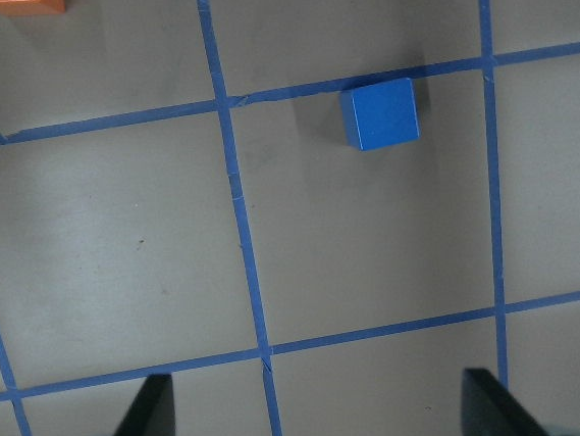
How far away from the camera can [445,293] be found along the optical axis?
0.47m

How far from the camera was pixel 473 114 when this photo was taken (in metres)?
0.43

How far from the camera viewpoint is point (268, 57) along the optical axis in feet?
1.33

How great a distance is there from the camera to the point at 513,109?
43.5cm

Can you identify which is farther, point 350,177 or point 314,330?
point 314,330

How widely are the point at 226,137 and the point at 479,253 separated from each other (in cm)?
26.6

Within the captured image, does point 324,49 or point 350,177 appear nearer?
point 324,49

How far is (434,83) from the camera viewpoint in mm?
423

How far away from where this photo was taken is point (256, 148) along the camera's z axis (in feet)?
1.39

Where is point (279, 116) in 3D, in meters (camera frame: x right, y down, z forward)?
(-0.009, -0.089, 0.418)

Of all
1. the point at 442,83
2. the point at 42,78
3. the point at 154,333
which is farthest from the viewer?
the point at 154,333

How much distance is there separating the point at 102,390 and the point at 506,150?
44.9 cm

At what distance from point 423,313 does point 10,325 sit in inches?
15.58

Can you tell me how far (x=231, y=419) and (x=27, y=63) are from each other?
381mm

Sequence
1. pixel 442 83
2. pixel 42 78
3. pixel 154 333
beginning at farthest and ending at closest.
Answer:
pixel 154 333
pixel 442 83
pixel 42 78

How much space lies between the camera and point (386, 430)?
1.647 ft

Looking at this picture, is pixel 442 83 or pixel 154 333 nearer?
pixel 442 83

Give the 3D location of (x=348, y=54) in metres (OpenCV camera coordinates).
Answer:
(0.050, -0.142, 0.410)

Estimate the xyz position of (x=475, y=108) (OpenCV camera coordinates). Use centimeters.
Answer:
(16.8, -9.9, 43.1)

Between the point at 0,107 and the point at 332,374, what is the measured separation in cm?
39.2

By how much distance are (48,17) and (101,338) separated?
288mm

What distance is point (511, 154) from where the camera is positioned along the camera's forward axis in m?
0.45

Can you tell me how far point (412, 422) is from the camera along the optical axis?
0.50 metres
